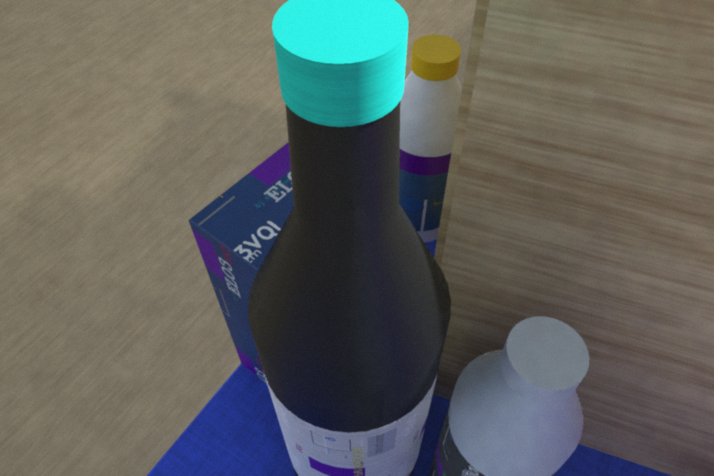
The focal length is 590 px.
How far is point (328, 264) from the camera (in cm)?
17.3
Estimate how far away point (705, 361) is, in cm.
26.4
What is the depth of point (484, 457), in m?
0.246
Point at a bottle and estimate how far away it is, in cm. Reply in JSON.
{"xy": [516, 405], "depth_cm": 22.8}
